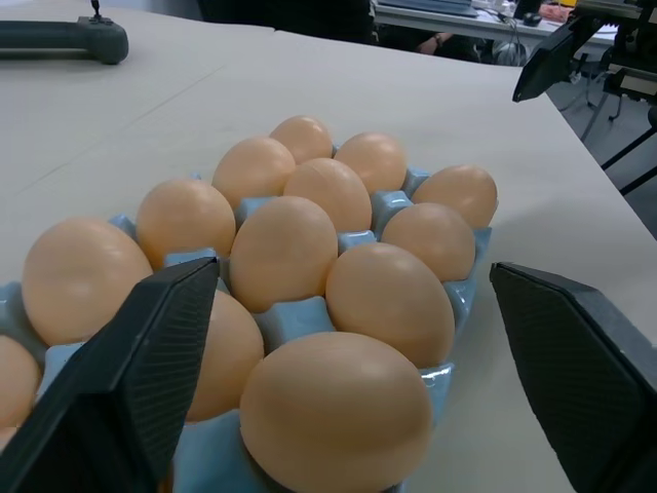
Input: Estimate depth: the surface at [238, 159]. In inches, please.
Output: 8.3 inches
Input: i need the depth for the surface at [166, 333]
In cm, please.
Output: 6.9 centimetres
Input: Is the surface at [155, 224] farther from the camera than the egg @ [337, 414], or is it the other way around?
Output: The surface at [155, 224]
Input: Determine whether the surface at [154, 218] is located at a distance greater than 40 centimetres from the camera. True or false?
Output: False
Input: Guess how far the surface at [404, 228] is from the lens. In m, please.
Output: 0.179 metres
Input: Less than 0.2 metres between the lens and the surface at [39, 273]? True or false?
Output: True
